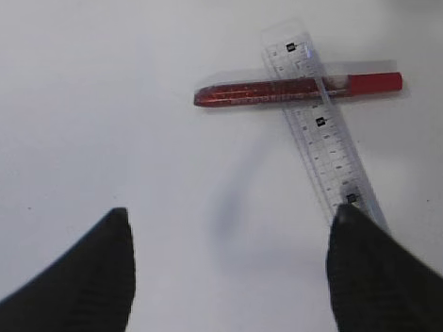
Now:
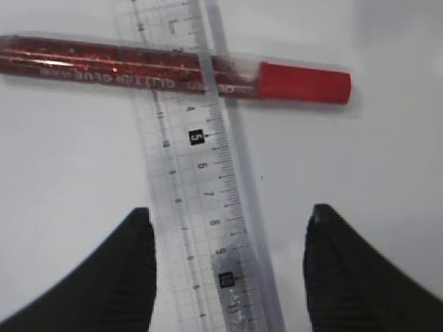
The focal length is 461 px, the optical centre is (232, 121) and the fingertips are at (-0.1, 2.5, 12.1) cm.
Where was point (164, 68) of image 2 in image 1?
[296, 87]
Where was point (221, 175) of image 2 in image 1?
[338, 140]
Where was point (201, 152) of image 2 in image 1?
[324, 130]
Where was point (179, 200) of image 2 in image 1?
[317, 158]
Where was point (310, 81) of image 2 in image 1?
[378, 81]
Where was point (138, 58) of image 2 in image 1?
[282, 85]
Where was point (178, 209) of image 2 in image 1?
[317, 163]
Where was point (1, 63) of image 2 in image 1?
[211, 101]
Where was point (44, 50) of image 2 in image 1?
[232, 90]
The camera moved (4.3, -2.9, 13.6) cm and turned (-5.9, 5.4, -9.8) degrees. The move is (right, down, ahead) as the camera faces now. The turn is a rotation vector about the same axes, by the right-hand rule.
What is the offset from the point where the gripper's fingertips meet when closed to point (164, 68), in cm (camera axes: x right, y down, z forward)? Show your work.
Match in image 1: (296, 87)
Lens distortion: small
Without the rotation = (296, 87) rotated by (5.9, -5.4, 9.8) degrees = (262, 47)
Parallax in x = 262 - 164 = 98 px
Pixels from centre = 262 - 232 = 30 px
Depth = (focal length · move right - pixels from centre · move ahead) / parallax = (461 · 4.3 - 30 · 13.6) / 98 = (1982.3 - 408) / 98 = 1574.3 / 98 = 16.1 cm
Right of the camera = (x - centre x) · depth / focal length = (164 - 232) · 16.1 / 461 = -2.4 cm
Down from the camera = (y - centre y) · depth / focal length = (68 - 121) · 16.1 / 461 = -1.9 cm
Offset = (right, down, depth) - fingertips = (-2.4, -1.9, 16.1) - (-0.1, 2.5, 12.1) = (-2.3, -4.4, 4.0) cm
If I closed now, would that point be between the fingertips? no
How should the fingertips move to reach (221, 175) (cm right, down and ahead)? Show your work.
Match in image 1: (338, 140)
Lens distortion: small
Without the rotation = (338, 140) rotated by (5.9, -5.4, 9.8) degrees = (293, 107)
Parallax in x = 293 - 221 = 72 px
Pixels from centre = 293 - 232 = 61 px
Depth = (focal length · move right - pixels from centre · move ahead) / parallax = (461 · 4.3 - 61 · 13.6) / 72 = (1982.3 - 829.6) / 72 = 1152.7 / 72 = 16.0 cm
Right of the camera = (x - centre x) · depth / focal length = (221 - 232) · 16.0 / 461 = -0.4 cm
Down from the camera = (y - centre y) · depth / focal length = (175 - 121) · 16.0 / 461 = 1.9 cm
Offset = (right, down, depth) - fingertips = (-0.4, 1.9, 16.0) - (-0.1, 2.5, 12.1) = (-0.3, -0.6, 3.9) cm
If I closed now, would that point be between the fingertips? no
